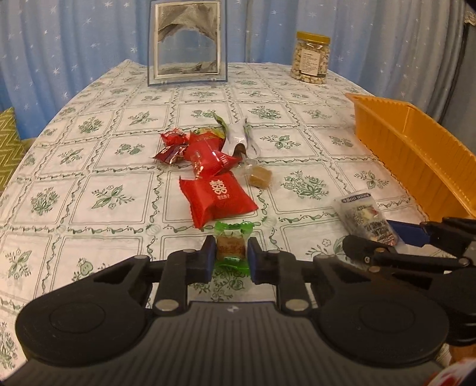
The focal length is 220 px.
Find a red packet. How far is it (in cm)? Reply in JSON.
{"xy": [214, 197], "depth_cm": 17.6}
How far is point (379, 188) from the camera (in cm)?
23.0
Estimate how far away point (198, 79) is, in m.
0.43
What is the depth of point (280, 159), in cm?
26.4
